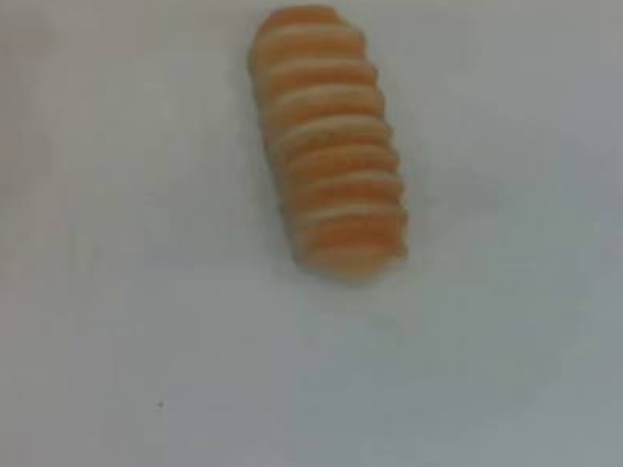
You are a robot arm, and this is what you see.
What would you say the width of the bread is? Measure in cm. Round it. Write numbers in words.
Six centimetres.
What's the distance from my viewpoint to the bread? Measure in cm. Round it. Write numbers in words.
Forty-five centimetres.
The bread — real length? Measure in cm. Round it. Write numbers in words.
Fifteen centimetres.
